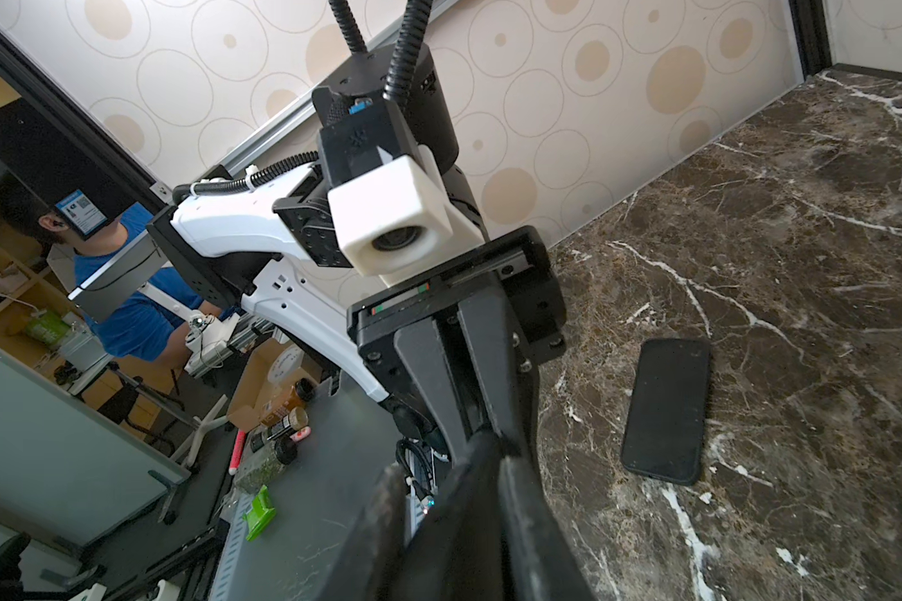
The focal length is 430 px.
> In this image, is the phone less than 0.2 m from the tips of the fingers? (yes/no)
no
